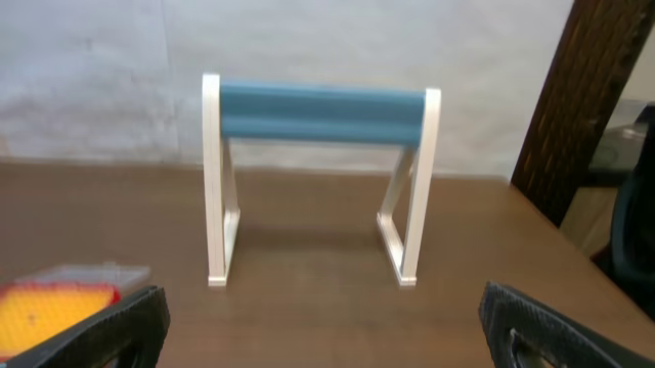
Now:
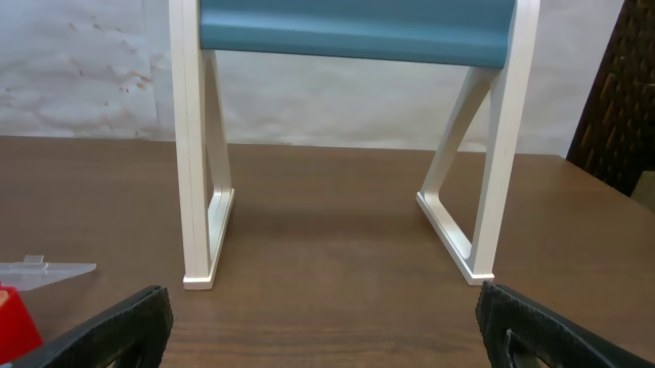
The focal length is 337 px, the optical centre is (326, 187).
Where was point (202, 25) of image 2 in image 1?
[222, 122]
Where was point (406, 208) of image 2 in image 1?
[366, 226]
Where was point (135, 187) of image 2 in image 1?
[166, 207]
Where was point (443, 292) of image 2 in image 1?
[382, 290]
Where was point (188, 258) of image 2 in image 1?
[211, 263]
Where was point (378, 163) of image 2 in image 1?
[353, 185]
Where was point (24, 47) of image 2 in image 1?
[79, 95]
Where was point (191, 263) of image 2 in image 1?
[213, 267]
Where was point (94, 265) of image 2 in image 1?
[148, 267]
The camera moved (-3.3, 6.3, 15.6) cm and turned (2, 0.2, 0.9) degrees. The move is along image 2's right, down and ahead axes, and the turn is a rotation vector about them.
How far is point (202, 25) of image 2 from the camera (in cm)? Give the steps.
Same point in image 1: (222, 122)
Lens distortion: small
Corrected for the turn = (222, 122) rotated by (-2, -0.2, -0.9) degrees = (220, 136)
Parallax in y = 136 - 25 = 111 px
Pixels from centre = 136 - 187 = -51 px
Depth = (focal length · move down - pixels from centre · move ahead) / parallax = (337 · 6.3 - (-51) · 15.6) / 111 = (2123.1 - (-795.6)) / 111 = 2918.7 / 111 = 26.3 cm
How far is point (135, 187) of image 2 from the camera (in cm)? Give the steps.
Same point in image 1: (166, 207)
Lens distortion: small
Corrected for the turn = (166, 207) rotated by (-2, -0.2, -0.9) degrees = (165, 221)
Parallax in y = 221 - 187 = 34 px
Pixels from centre = 221 - 187 = 34 px
Depth = (focal length · move down - pixels from centre · move ahead) / parallax = (337 · 6.3 - 34 · 15.6) / 34 = (2123.1 - 530.4) / 34 = 1592.7 / 34 = 46.8 cm
